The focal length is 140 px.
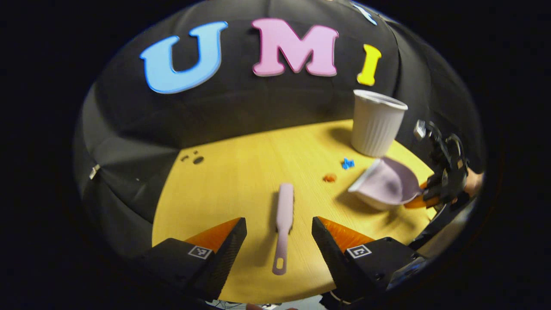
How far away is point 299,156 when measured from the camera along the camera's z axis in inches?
16.22

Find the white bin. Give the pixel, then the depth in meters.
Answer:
(376, 123), 0.315 meters

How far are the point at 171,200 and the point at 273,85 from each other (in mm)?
524

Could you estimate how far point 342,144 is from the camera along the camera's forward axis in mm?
453

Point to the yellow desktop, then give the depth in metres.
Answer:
(241, 181), 0.355 metres

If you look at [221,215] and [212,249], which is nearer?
[212,249]

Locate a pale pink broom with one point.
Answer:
(283, 226)

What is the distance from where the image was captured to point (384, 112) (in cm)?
27.3

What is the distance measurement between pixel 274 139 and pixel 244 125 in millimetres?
132

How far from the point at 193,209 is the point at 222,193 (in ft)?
0.311

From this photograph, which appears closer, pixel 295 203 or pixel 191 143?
pixel 295 203

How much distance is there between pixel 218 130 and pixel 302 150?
0.324 meters

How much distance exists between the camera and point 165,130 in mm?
391

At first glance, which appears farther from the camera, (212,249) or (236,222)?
(236,222)

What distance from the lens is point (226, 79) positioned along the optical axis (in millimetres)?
341

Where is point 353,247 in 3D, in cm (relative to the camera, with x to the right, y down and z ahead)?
(5.7, 7.5, 6.8)

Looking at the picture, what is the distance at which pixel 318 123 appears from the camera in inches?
22.98

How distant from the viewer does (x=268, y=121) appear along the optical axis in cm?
51.9

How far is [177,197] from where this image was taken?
1.037 feet

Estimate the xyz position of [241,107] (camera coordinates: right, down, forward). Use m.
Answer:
(-0.117, -0.197, 0.437)
